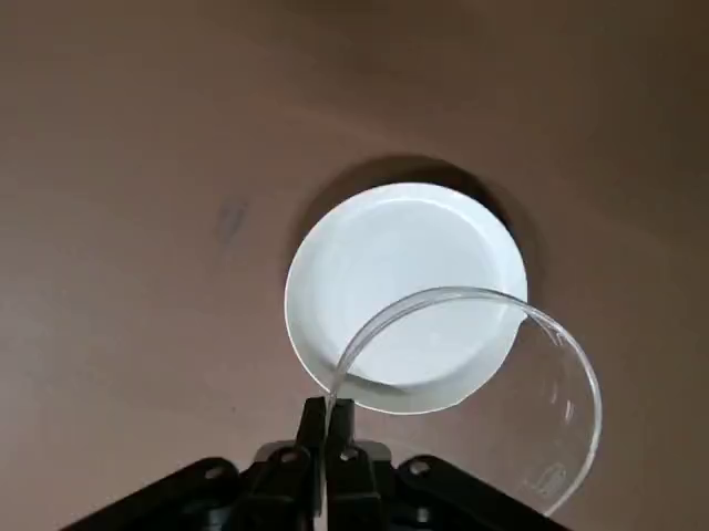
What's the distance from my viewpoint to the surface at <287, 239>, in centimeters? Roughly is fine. 33 centimeters
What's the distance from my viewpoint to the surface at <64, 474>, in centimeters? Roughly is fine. 37 centimeters
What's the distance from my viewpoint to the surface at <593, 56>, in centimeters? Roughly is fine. 31 centimeters
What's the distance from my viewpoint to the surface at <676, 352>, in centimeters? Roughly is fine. 37 centimeters
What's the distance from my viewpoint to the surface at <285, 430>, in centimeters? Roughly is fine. 37 centimeters
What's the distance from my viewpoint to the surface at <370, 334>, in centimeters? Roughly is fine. 31 centimeters
